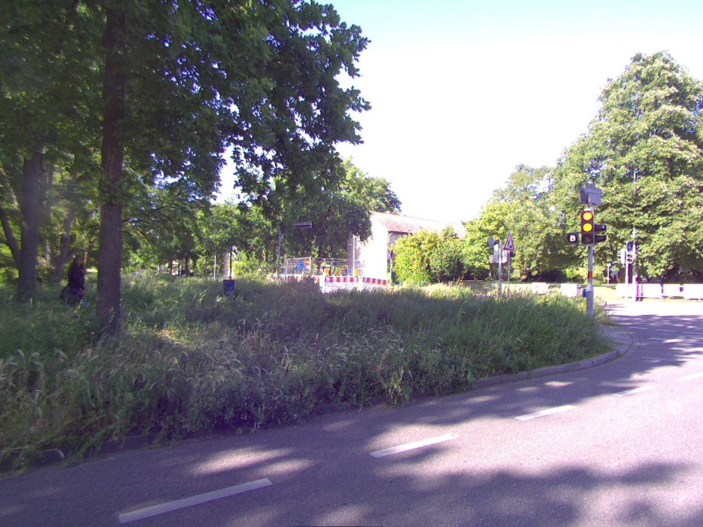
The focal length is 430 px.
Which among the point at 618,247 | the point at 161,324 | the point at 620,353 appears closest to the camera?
the point at 161,324

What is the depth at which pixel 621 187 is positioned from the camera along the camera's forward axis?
2946cm

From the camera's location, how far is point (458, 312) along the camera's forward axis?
28.7 feet

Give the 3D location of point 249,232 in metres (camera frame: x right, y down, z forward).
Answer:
(-9.54, -2.73, 40.03)

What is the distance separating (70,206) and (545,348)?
21.5 m

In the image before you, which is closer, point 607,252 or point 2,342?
point 2,342

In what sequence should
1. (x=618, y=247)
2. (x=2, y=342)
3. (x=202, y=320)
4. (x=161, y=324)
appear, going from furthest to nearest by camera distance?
1. (x=618, y=247)
2. (x=202, y=320)
3. (x=161, y=324)
4. (x=2, y=342)

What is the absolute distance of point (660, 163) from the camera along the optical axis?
28.0 metres

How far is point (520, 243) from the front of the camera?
34185 mm

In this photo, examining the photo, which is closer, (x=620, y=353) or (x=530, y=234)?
(x=620, y=353)

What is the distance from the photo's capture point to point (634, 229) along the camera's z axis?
29075 mm

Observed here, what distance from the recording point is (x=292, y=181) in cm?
708

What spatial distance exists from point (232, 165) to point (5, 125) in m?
3.65

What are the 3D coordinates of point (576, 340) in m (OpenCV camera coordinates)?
(4.42, 1.45, 8.62)

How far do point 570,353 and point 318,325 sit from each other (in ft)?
14.9

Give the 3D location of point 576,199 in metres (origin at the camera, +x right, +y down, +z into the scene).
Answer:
(5.62, -1.55, 10.99)

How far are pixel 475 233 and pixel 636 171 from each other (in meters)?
14.4

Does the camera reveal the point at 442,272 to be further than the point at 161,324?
Yes

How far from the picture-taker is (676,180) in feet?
90.4

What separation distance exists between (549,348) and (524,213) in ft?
90.5

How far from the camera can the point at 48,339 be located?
5.55 metres

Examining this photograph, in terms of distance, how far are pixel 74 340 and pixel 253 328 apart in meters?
2.36

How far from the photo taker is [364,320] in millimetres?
7323
